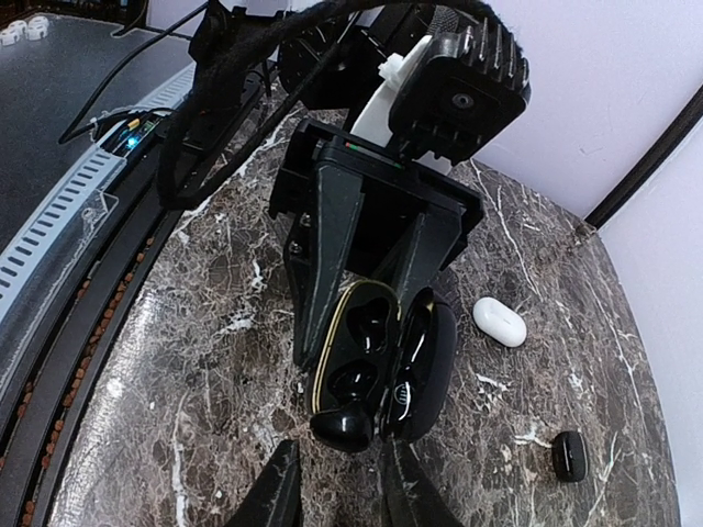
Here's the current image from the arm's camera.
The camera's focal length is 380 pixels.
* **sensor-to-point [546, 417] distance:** 13 inches
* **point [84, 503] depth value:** 6 inches
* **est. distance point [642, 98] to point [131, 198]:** 32 inches
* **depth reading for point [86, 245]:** 10 inches
